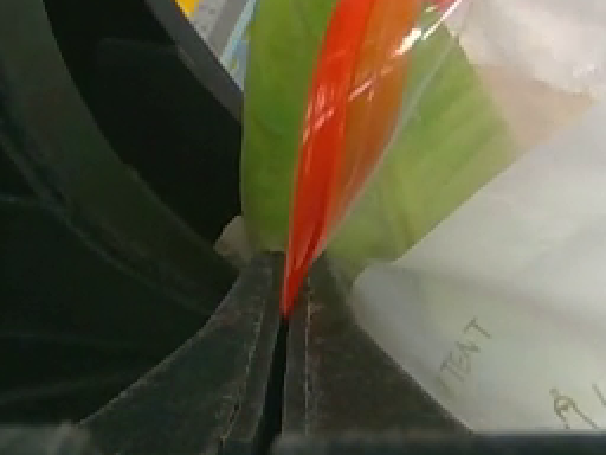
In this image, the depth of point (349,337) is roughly 108 mm.
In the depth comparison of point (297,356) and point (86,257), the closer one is point (297,356).
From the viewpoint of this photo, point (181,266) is 141 mm away.
